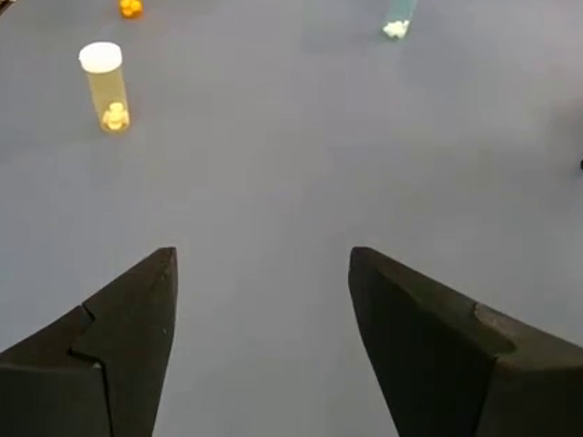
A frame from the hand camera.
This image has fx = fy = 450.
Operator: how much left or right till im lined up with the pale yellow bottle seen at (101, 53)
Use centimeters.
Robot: left 9.8 cm
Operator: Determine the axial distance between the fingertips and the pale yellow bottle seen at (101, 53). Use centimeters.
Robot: 21.4 cm
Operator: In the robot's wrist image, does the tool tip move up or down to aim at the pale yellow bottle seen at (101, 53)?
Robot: up
